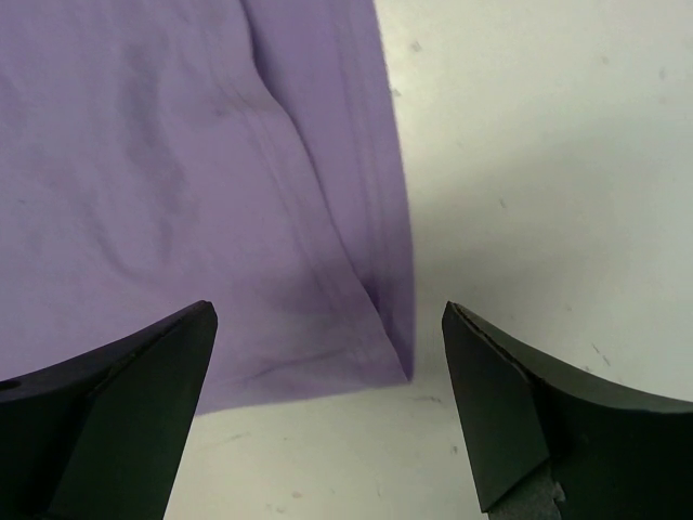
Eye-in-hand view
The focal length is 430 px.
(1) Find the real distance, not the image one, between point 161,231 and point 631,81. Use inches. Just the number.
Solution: 9.4
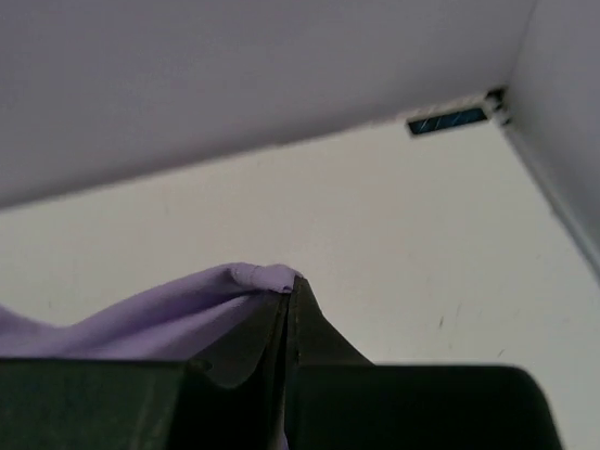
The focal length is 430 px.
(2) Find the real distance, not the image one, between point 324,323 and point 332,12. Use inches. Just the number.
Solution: 17.7
